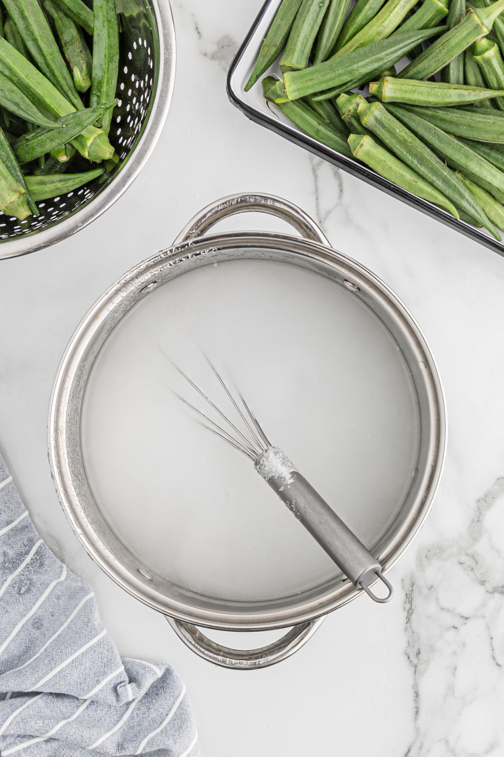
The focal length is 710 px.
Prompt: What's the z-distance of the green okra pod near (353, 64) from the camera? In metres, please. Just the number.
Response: 0.48

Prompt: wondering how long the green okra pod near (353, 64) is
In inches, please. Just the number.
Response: 6

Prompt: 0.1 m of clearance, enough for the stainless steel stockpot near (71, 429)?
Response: nope

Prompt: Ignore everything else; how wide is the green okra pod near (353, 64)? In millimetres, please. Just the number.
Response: 17

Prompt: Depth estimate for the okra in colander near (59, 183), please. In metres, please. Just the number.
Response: 0.47

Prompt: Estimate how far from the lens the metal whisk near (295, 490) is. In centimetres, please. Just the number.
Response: 41

